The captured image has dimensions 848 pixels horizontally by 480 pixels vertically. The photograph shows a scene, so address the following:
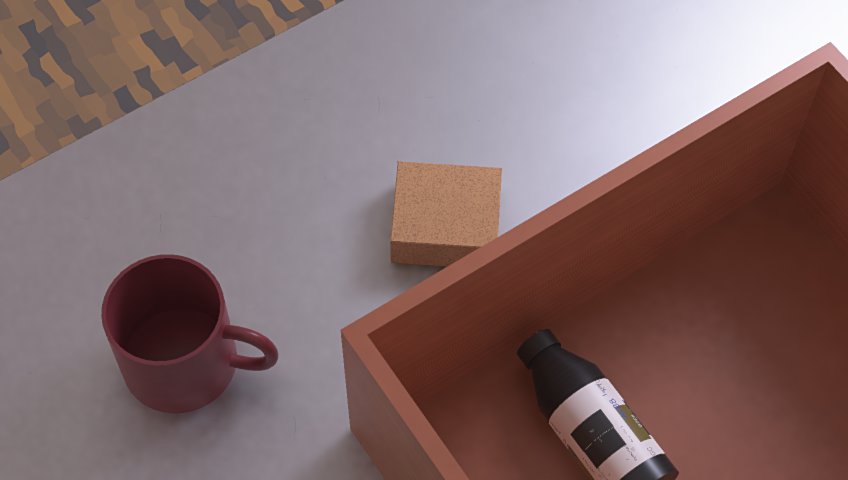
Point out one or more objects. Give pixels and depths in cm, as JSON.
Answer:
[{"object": "mug", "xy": [173, 326], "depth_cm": 119.9}]

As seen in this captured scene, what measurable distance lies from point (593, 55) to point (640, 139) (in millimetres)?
87

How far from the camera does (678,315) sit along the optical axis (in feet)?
3.956

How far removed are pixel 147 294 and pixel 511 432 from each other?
0.281 m

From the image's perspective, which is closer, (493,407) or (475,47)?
(493,407)

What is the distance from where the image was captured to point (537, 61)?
131.6 cm

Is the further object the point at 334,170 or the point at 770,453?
the point at 334,170

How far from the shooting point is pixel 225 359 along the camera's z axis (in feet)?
3.768

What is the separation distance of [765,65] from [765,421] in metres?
0.312

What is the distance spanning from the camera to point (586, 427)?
1112 mm

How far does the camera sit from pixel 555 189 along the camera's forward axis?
1.260 m

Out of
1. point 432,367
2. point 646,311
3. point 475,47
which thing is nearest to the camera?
point 432,367

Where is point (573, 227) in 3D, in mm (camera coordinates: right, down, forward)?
(99, -8, 1077)

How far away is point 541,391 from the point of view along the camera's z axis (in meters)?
1.136

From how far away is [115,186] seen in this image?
125.9 centimetres

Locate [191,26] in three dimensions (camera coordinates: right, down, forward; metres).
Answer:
(-0.352, -0.323, 2.452)

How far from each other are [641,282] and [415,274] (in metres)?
0.170

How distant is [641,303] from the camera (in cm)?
121.0
